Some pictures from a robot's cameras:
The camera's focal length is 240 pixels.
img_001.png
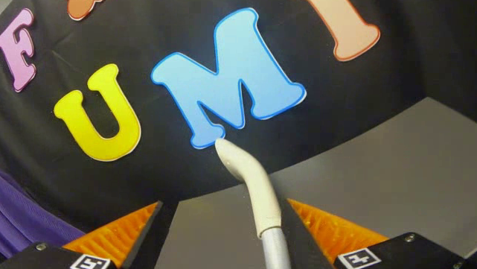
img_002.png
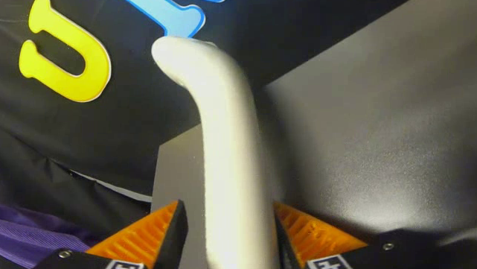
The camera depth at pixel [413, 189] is 108 mm.
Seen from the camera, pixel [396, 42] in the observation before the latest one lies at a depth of 528 mm.
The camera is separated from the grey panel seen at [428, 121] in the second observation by 111 mm.
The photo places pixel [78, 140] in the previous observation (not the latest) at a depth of 710 mm.
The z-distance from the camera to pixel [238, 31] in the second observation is 407 mm.
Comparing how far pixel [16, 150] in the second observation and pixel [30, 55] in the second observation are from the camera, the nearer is pixel [30, 55] in the second observation.
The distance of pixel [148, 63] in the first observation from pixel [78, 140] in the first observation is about 405 mm.
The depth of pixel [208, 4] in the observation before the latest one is 547 mm.
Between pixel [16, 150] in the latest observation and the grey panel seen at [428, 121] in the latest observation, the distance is 1256 mm.
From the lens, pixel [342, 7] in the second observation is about 338 mm away.
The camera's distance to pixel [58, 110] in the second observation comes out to 636 mm.
